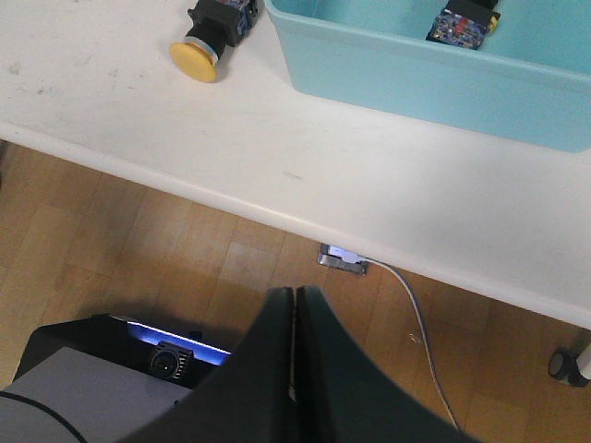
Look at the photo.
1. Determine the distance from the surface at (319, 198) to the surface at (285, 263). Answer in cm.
Approximately 83 cm.
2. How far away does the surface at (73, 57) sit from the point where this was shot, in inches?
Around 15 in.
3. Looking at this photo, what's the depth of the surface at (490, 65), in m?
About 0.25 m.
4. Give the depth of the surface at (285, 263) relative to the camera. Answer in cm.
Looks like 115 cm.
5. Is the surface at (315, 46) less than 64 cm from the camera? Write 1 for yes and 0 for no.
1
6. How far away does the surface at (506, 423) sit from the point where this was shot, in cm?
Roughly 118 cm.
